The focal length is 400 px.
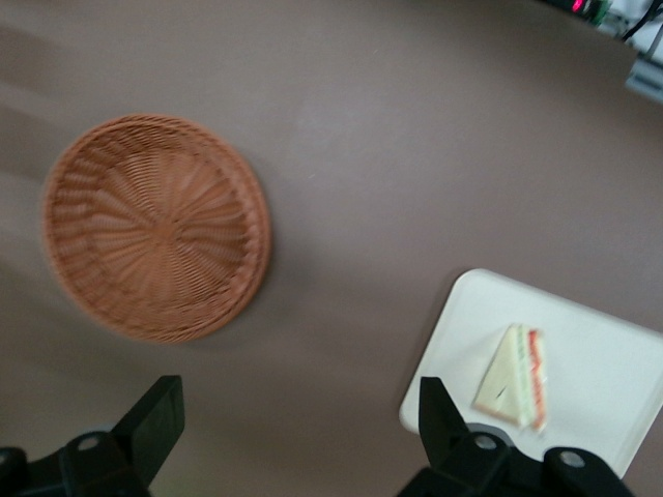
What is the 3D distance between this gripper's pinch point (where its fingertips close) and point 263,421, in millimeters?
504

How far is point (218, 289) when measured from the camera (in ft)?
1.84

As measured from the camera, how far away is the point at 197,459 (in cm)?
62.2

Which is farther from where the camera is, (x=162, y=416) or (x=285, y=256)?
(x=285, y=256)

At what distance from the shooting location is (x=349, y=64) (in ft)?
1.74

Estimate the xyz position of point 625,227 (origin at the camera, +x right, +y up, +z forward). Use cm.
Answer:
(41.7, 3.8, 57.2)

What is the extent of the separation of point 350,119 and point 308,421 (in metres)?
0.45

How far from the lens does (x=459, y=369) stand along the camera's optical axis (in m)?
0.60

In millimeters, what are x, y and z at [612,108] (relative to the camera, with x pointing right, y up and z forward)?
(380, 199, 544)

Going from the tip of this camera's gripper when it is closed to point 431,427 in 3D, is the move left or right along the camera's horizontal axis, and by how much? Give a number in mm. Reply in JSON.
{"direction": "right", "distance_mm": 43}

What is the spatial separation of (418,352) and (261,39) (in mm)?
487

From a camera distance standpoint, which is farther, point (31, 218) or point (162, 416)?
point (31, 218)

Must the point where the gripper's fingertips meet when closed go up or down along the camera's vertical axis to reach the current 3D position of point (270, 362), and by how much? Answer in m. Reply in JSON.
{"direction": "down", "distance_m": 0.110}

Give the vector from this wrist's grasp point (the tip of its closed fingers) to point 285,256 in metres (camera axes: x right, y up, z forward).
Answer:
(-0.057, 0.049, 0.407)

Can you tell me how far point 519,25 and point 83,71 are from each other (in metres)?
0.58

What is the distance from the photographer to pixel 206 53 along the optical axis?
52.5 centimetres

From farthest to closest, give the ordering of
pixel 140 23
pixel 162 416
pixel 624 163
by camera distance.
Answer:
1. pixel 624 163
2. pixel 140 23
3. pixel 162 416

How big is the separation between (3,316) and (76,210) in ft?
0.68

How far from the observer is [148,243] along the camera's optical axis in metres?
0.55

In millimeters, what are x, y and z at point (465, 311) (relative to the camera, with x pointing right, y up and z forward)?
(192, -84, 586)

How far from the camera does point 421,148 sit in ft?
1.80

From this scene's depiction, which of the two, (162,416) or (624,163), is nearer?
(162,416)

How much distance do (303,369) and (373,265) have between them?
0.19 meters

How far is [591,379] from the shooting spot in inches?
24.00

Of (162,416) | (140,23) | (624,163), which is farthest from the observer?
(624,163)

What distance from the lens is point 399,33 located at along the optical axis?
0.53 meters

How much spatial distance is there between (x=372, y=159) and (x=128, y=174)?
0.33m
